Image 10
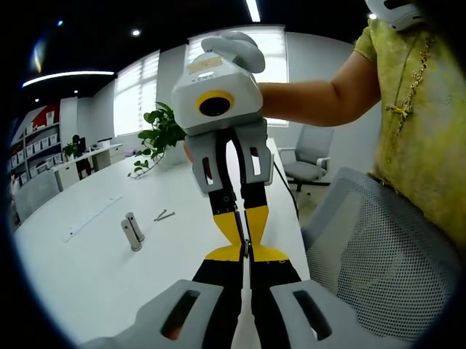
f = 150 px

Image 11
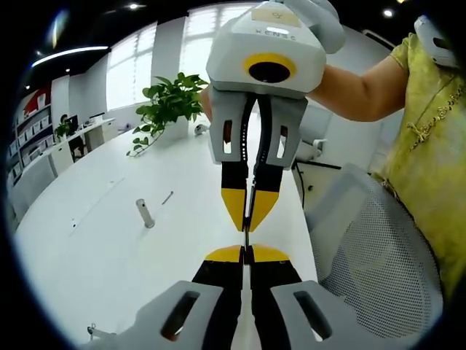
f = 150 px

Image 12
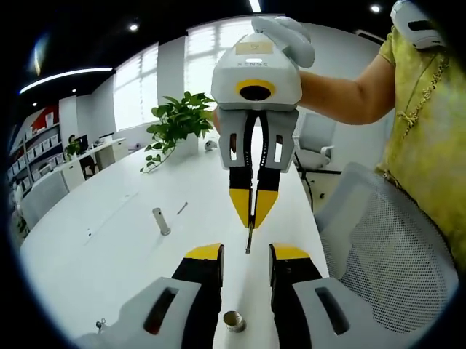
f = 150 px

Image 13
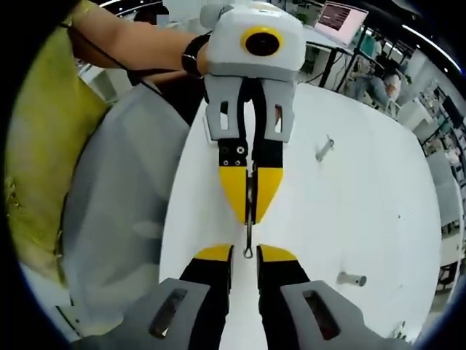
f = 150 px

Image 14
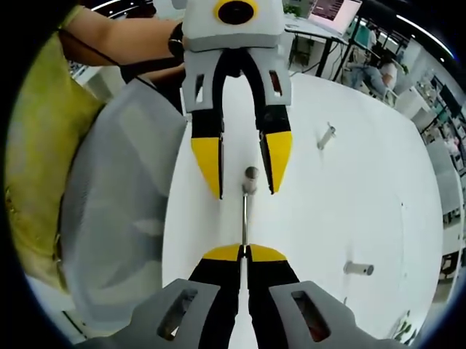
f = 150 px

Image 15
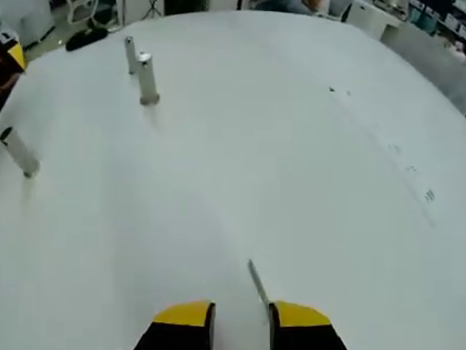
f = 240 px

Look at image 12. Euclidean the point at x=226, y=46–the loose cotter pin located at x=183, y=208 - 257cm.
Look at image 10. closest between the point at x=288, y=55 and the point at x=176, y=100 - The point at x=176, y=100.
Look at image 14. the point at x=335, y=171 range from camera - 28cm.
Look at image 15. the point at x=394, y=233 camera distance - 20cm.
